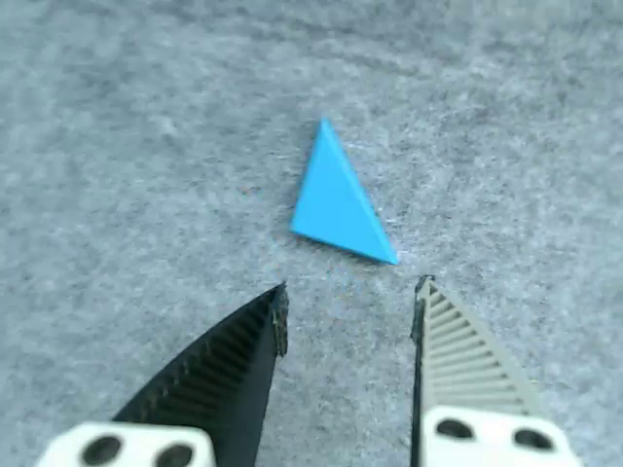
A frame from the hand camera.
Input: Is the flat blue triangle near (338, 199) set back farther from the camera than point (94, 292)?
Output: nope
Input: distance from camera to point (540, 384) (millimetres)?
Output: 148 mm
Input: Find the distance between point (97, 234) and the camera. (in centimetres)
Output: 13.9 cm
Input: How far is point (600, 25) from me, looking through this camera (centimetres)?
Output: 11.0 cm
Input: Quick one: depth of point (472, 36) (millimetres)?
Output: 113 mm
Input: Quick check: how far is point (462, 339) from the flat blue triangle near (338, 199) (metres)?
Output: 0.051 m
